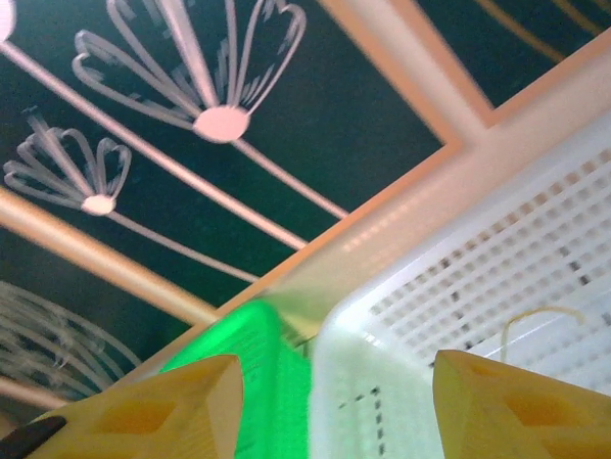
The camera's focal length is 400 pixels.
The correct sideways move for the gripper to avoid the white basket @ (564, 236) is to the left.
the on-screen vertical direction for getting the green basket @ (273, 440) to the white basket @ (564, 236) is up
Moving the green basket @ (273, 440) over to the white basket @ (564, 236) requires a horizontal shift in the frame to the right.
